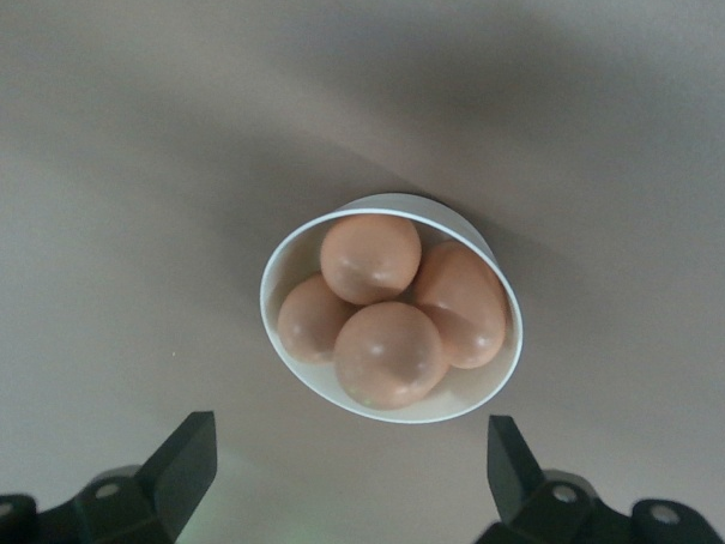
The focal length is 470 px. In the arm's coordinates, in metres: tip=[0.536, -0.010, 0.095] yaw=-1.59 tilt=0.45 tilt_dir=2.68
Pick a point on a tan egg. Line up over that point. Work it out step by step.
Tan egg: pixel (390, 361)
Going straight down, the gripper lands at: (368, 385)
Error right in the picture ≈ 0.008 m
Error up in the picture ≈ 0.011 m
Picture right, in the arm's axes = (cos(yaw), sin(yaw)) = (cos(-1.59), sin(-1.59)) = (-0.019, -1.000)
Picture up, in the arm's axes = (-sin(yaw), cos(yaw)) = (1.000, -0.019)
Move = error right × picture right + error up × picture up = 0.008 × (-0.019, -1.000) + 0.011 × (1.000, -0.019) = (0.011, -0.008) m
Goal = tip + move = (0.536, -0.010) + (0.011, -0.008) = (0.547, -0.018) m
Distance to move = √(0.011² + (-0.008)²) = 0.014 m
Lined up before the move (within 0.02 m)? 0.014 < 0.02, so yes
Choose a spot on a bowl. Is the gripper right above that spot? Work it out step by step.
Bowl: pixel (461, 391)
Going straight down, the gripper lands at: (368, 385)
Error right in the picture ≈ 0.037 m
Error up in the picture ≈ -0.038 m
Picture right, in the arm's axes = (cos(yaw), sin(yaw)) = (cos(-1.59), sin(-1.59)) = (-0.019, -1.000)
Picture up, in the arm's axes = (-sin(yaw), cos(yaw)) = (1.000, -0.019)
Move = error right × picture right + error up × picture up = 0.037 × (-0.019, -1.000) + (-0.038) × (1.000, -0.019) = (-0.039, -0.036) m
Goal = tip + move = (0.536, -0.010) + (-0.039, -0.036) = (0.497, -0.046) m
Distance to move = √((-0.039)² + (-0.036)²) = 0.053 m
Lined up (within 0.02 m)? 0.053 ≥ 0.02, so no
